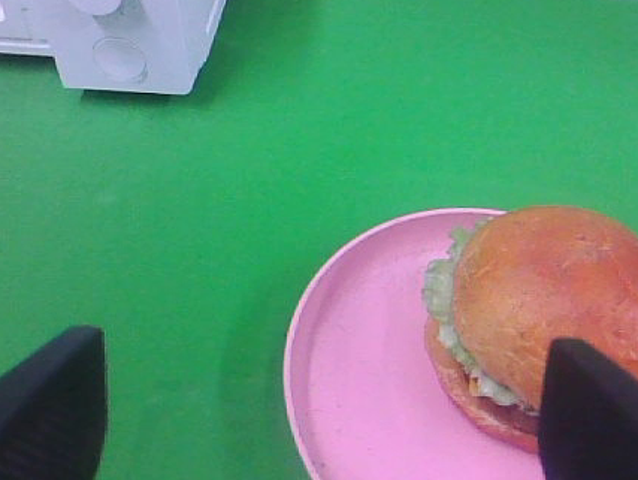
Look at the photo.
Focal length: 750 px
### Camera-wise, pixel 209,71 or pixel 218,422, which is closer?
Pixel 218,422

### Camera-wise, pixel 408,21 or pixel 14,289, which is closer?
Pixel 14,289

### Camera-wise, pixel 510,53 or pixel 520,326, which is closer?
Pixel 520,326

